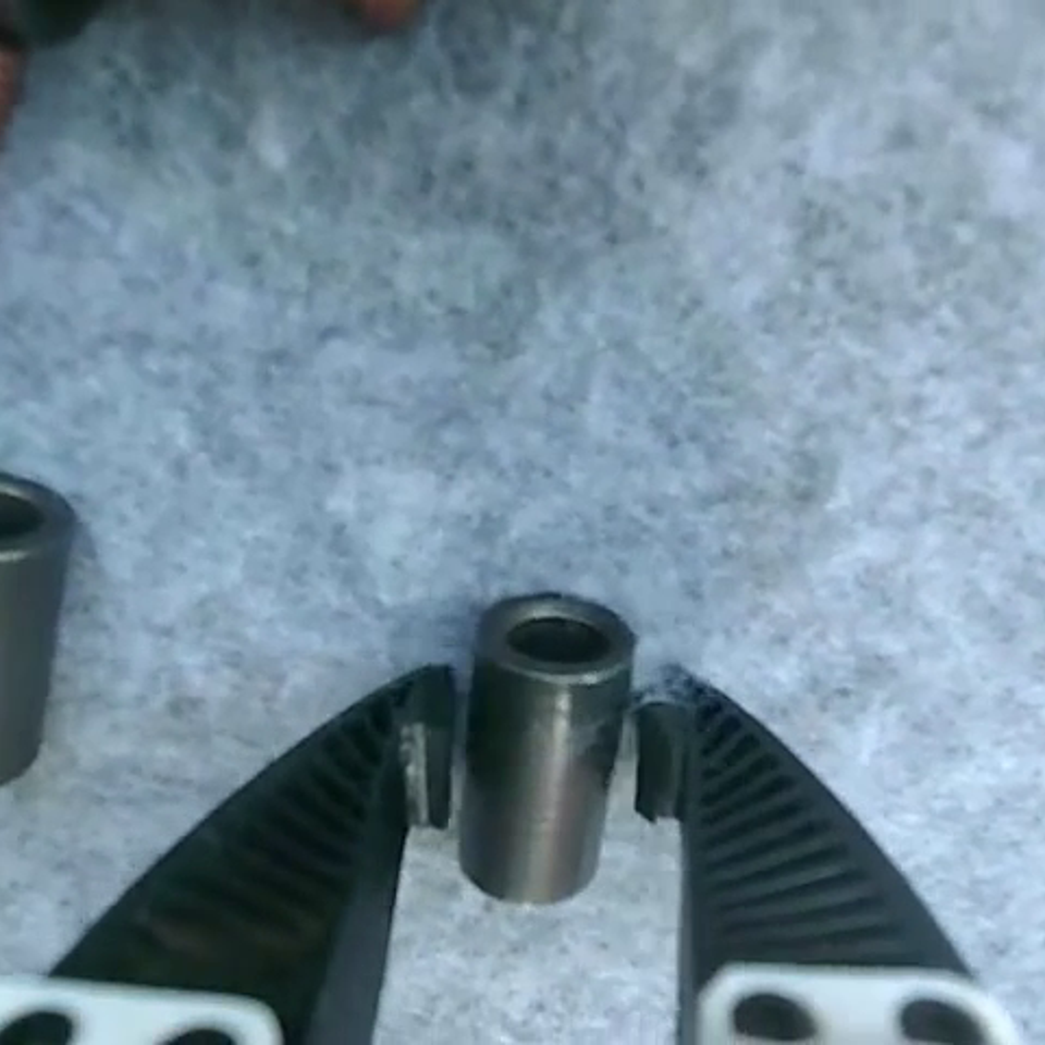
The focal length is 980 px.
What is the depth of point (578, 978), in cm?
14.5
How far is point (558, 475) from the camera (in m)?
0.11
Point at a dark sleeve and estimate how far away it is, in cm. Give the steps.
Pixel: (543, 760)
Edges: (524, 901), (562, 594)
Span in pixels = sqrt((562 - 524)^2 + (901 - 594)^2) = 309 px
True span ≈ 3.5 cm
Distance from the camera = focal length * true span / span in pixels = 980 * 3.5 / 309 = 11.1 cm
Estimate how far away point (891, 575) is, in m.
0.11
